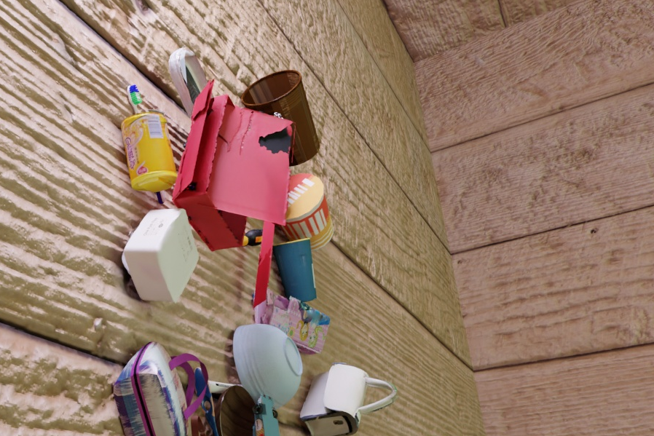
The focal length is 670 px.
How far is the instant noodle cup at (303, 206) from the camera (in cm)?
137.7
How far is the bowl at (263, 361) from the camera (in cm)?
109.9
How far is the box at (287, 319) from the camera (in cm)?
126.1
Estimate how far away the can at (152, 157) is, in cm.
96.0
